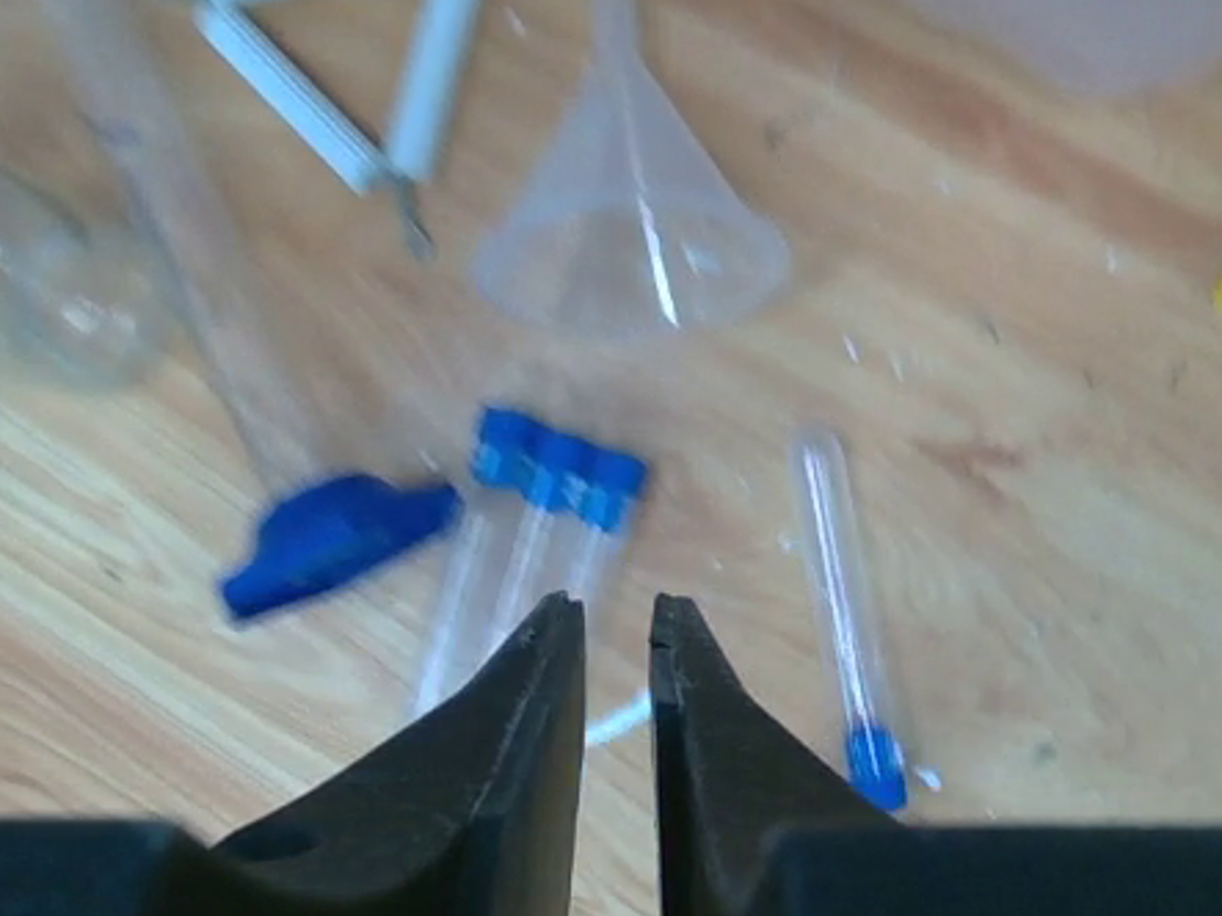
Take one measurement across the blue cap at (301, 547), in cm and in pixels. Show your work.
Real size: about 4.4 cm
Endpoints: (222, 587), (424, 486)
Apparent size = sqrt((424 - 222)^2 + (587 - 486)^2) = 226 px
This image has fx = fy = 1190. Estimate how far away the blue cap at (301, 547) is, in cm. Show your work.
Depth = focal length * real size / apparent size = 1190 * 4.4 / 226 = 23.2 cm
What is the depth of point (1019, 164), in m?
0.258
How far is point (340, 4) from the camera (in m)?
0.276
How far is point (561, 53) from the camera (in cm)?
27.1
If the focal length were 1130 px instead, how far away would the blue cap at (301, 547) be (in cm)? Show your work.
Depth = focal length * real size / apparent size = 1130 * 4.4 / 226 = 22.0 cm
